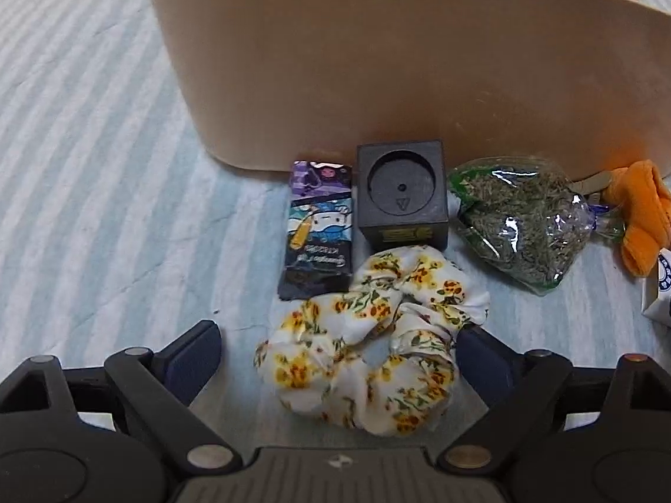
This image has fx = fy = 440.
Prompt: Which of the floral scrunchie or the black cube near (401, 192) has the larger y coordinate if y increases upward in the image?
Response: the black cube

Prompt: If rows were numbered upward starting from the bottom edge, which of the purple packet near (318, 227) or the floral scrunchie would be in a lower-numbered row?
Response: the floral scrunchie

